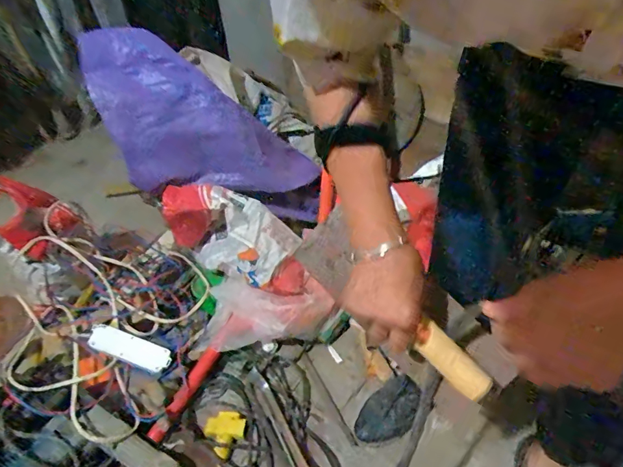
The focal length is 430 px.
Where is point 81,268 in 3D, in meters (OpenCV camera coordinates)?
(-0.557, 0.086, 1.046)

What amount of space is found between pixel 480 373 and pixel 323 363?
57.4 cm

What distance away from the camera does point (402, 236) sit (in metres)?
0.398

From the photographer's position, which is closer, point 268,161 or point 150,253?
point 268,161

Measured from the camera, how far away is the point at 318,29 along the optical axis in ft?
1.113

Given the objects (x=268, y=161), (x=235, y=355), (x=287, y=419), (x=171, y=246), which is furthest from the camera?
(x=171, y=246)

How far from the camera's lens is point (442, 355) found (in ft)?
1.372

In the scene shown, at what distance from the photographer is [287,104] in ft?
4.369

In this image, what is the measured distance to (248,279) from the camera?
0.930 m

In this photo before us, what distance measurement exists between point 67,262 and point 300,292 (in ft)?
1.844

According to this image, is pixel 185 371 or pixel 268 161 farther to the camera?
pixel 268 161

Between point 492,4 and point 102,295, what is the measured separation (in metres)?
1.032

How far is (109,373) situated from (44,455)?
19.8 centimetres

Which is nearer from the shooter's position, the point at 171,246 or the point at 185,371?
the point at 185,371

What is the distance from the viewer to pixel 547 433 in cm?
65.5

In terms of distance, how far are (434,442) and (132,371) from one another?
2.022 ft

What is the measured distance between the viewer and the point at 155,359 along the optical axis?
36.30 inches

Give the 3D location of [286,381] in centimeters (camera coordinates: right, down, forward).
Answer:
(-5.3, 31.6, 92.4)

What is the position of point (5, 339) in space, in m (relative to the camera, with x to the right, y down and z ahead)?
(-0.802, 0.278, 1.131)

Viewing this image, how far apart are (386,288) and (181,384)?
2.218 ft

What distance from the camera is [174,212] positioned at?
0.937 metres

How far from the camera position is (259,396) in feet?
2.967

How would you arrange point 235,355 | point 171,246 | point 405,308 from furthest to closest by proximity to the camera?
1. point 171,246
2. point 235,355
3. point 405,308
